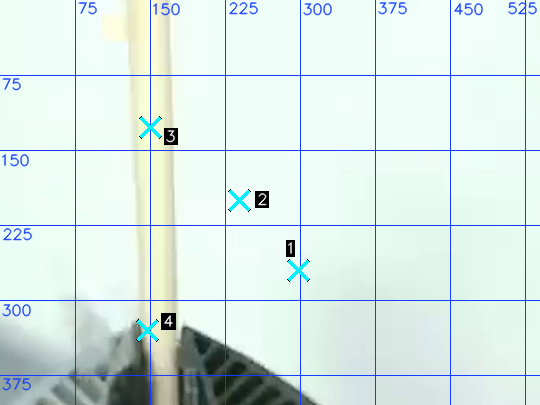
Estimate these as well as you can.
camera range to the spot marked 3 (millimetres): 117
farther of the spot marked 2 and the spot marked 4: spot marked 2
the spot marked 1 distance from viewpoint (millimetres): 382
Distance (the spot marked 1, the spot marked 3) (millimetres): 271
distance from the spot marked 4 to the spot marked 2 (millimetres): 244
